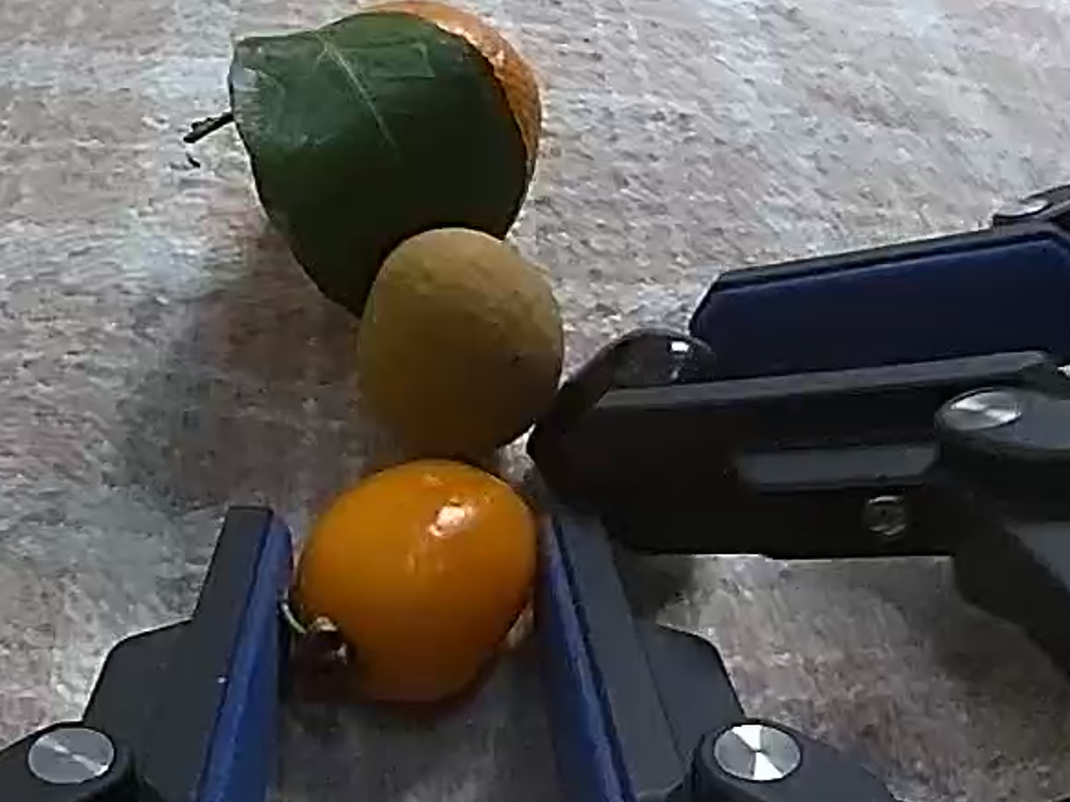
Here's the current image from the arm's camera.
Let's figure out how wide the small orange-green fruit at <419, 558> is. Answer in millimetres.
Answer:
Maybe 23 millimetres.
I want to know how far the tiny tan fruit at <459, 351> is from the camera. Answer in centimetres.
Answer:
12.5 centimetres.
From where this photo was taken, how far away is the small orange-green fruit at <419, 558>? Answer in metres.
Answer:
Its depth is about 0.109 metres.
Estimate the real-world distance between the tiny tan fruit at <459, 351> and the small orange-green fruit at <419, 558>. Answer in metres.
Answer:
roughly 0.026 metres
